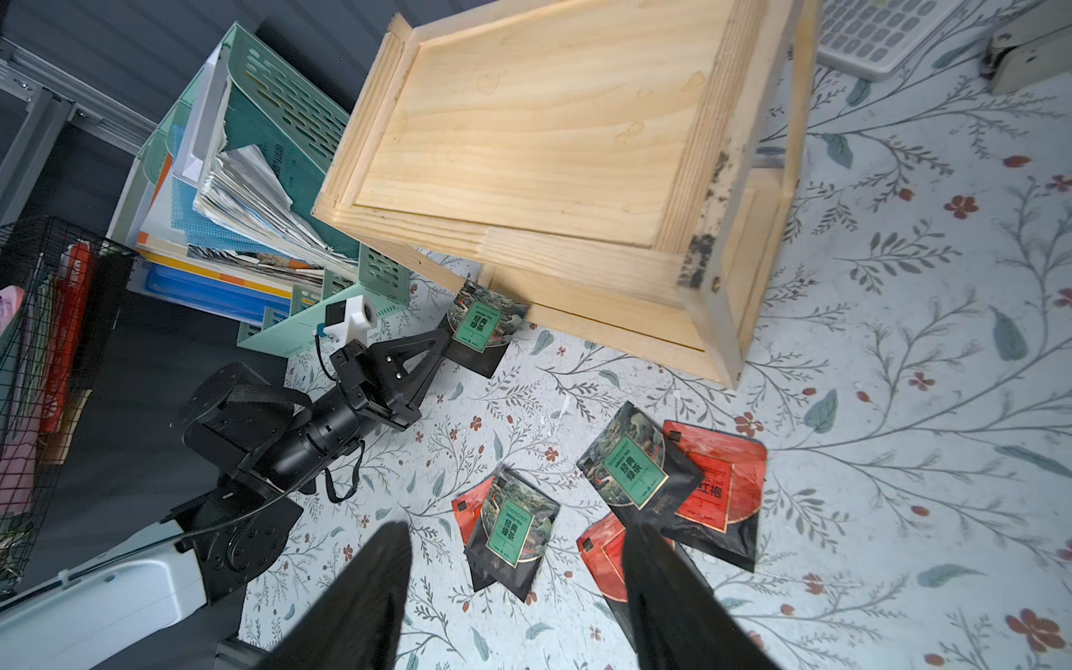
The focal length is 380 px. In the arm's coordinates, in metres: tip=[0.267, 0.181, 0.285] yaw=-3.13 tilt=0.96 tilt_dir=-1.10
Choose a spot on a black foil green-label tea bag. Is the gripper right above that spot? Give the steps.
Black foil green-label tea bag: pixel (511, 534)
Going straight down, the gripper lands at: (697, 503)
Error right in the image ≈ -0.181 m
Error up in the image ≈ -0.033 m
Image right, in the arm's axes = (cos(yaw), sin(yaw)) = (cos(-3.13), sin(-3.13)) = (-1.000, -0.012)
Image up, in the arm's axes = (-sin(yaw), cos(yaw)) = (0.012, -1.000)
Move = error right * image right + error up * image up = -0.181 * (-1.000, -0.012) + (-0.033) * (0.012, -1.000) = (0.181, 0.035) m
Goal = tip + move = (0.267, 0.181) + (0.181, 0.035) = (0.448, 0.216) m
Distance to move = sqrt(0.181^2 + 0.035^2) = 0.184 m
Lined up (within 0.02 m)? 0.184 >= 0.02, so no
